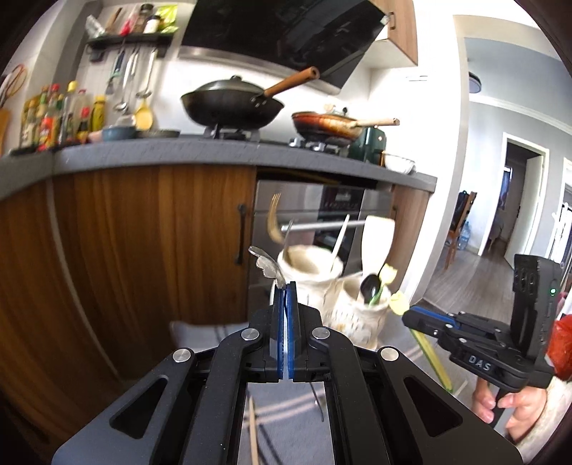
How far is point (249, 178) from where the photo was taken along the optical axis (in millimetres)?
473

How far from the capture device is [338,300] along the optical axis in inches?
10.89

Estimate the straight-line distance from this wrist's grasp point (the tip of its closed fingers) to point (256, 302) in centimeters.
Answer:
52.4

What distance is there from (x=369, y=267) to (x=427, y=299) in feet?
4.709

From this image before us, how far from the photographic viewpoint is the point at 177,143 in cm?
33.7

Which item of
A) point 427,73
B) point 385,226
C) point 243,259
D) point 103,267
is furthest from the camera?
point 427,73

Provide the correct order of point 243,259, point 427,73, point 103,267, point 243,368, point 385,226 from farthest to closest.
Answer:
point 427,73
point 243,259
point 103,267
point 385,226
point 243,368

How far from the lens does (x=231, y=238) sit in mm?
506

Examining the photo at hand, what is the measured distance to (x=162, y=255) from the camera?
0.427m

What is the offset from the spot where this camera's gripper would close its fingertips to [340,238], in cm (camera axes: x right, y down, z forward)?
(7.3, -3.2, 15.7)

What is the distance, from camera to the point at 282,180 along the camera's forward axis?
0.532 meters

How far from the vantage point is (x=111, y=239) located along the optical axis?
34.8 cm

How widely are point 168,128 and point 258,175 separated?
1.945 ft

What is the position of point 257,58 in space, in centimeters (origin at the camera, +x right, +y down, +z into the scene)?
(-13.1, -80.6, 75.1)

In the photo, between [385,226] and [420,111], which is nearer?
[385,226]

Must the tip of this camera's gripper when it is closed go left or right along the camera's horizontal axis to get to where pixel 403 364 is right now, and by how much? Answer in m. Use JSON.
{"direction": "right", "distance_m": 0.040}

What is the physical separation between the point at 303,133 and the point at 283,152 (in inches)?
18.25

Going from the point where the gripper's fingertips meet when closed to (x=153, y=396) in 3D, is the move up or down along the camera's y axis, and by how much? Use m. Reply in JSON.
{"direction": "down", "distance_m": 0.017}

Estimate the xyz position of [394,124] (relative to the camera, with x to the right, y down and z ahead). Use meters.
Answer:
(0.359, -0.370, 0.598)

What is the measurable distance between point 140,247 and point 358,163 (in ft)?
1.987

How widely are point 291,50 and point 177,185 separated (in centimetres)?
87.9

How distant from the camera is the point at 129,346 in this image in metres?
0.443

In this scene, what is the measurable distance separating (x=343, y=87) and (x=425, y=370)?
1.451m

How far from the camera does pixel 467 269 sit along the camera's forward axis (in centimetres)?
194.2

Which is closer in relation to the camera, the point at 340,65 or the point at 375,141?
the point at 340,65

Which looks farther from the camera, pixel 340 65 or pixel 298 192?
pixel 340 65

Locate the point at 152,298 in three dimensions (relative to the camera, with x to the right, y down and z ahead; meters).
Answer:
(-0.322, 0.150, 0.445)
